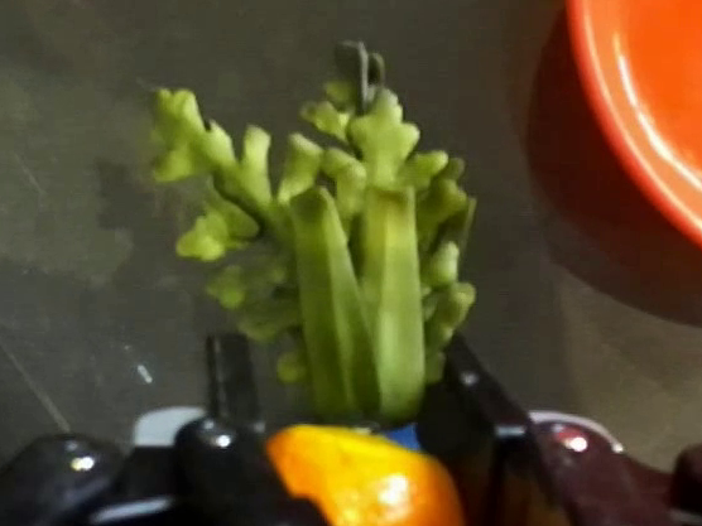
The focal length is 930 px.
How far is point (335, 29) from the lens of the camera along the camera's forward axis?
0.248 meters

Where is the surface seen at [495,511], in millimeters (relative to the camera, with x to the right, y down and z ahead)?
(22, 38, 148)

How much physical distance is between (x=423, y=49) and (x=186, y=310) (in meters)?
0.092

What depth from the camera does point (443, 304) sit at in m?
0.170

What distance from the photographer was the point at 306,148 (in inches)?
6.83

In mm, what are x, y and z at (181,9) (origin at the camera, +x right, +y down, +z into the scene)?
(-46, -69, 249)

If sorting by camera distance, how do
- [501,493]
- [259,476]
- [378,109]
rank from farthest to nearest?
[378,109] → [501,493] → [259,476]

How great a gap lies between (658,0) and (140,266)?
0.144m

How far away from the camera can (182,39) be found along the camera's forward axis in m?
0.250

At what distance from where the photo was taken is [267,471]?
0.392ft

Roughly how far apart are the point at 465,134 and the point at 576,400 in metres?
0.073

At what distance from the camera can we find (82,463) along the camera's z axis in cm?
11.4

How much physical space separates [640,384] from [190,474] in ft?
0.525

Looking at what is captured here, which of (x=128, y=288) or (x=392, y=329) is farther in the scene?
(x=128, y=288)

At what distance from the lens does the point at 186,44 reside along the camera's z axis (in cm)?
25.0

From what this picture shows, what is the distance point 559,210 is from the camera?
248 millimetres

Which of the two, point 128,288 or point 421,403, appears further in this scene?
point 128,288

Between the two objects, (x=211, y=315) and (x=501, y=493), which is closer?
(x=501, y=493)

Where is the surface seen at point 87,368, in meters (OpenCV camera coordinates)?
(-0.074, 0.030, 0.253)

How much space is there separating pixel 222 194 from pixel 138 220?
3.14 inches

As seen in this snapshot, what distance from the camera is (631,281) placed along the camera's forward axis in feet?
0.812

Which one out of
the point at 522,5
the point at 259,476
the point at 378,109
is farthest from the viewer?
the point at 522,5

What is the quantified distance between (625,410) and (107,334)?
136 millimetres
